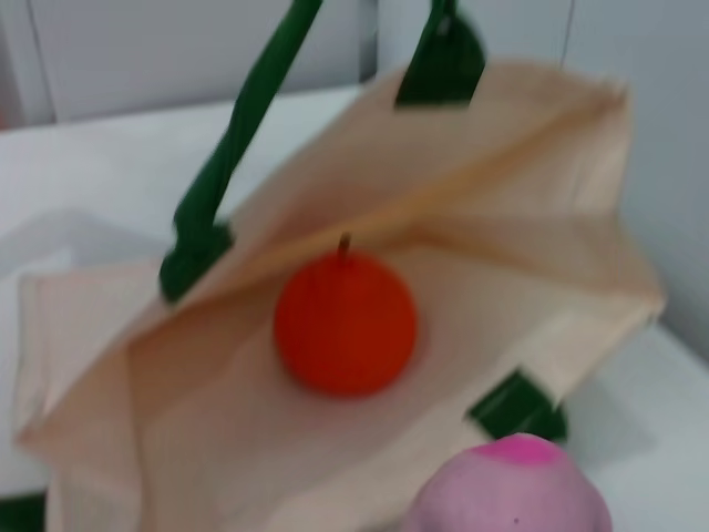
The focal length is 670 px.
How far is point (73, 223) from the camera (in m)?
0.575
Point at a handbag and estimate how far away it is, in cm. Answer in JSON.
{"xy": [520, 166], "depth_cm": 39.3}
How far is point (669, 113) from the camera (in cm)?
45.9
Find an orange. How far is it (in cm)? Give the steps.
Location: (345, 323)
Edge pixels: (294, 275), (397, 377)
Size in the image = √((397 - 294)² + (377 - 275)²) = 145 px
True size ≈ 8.5 cm
Distance = focal length · true size / size in the image = 670 · 8.5 / 145 = 39.3 cm
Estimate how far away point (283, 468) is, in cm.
36.0
